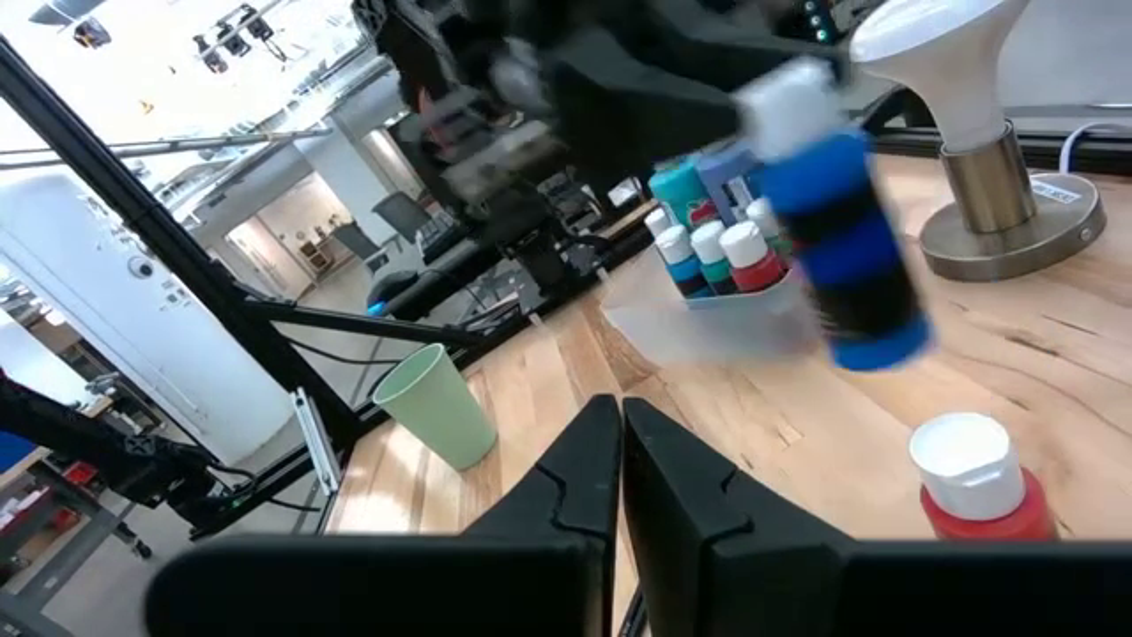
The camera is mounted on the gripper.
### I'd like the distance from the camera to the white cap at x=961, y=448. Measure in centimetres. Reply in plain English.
Looking through the camera, the white cap at x=961, y=448 is about 17.5 cm away.

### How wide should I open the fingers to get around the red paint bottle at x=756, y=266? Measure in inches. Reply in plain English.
Edge to edge, the red paint bottle at x=756, y=266 spans 1.1 in.

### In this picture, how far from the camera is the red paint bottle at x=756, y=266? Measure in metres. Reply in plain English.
Seen from the camera, the red paint bottle at x=756, y=266 lies at a depth of 0.392 m.

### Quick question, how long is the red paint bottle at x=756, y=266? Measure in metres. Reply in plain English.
In the real world, the longest dimension of the red paint bottle at x=756, y=266 is about 0.048 m.

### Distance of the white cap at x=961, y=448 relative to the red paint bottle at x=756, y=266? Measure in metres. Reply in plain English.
The red paint bottle at x=756, y=266 and the white cap at x=961, y=448 are 0.230 m apart.

